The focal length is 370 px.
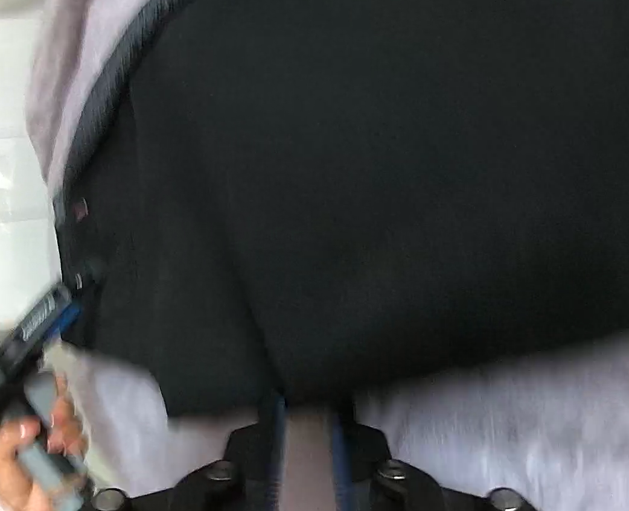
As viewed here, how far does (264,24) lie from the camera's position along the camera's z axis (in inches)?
4.36

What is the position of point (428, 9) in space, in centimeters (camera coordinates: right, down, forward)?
(3.0, -6.7, 8.0)

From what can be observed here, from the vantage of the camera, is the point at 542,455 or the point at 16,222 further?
the point at 16,222

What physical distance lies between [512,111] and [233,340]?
0.390 feet

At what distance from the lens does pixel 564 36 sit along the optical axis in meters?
0.062

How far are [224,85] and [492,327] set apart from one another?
0.117 m

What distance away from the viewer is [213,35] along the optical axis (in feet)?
0.408

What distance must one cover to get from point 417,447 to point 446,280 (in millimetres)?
58

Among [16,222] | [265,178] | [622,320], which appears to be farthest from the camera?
[16,222]

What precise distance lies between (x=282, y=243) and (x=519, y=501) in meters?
0.097

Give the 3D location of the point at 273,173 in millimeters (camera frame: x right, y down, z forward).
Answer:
(-13, -26, 115)

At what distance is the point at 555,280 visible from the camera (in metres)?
0.073

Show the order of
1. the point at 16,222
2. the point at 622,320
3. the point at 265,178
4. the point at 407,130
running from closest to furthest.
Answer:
the point at 622,320 → the point at 407,130 → the point at 265,178 → the point at 16,222

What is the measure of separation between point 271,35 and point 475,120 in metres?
0.073

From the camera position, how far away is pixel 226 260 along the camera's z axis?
0.439 feet

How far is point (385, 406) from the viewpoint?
0.112 meters

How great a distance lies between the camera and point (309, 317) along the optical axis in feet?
0.369

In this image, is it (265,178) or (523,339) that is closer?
(523,339)

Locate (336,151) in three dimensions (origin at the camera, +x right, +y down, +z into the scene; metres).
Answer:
(0.006, -0.029, 0.102)

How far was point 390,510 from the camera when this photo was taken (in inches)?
2.57

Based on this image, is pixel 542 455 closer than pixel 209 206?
Yes

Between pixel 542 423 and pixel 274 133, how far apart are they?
0.118m

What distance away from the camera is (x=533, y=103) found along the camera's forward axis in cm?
7.0
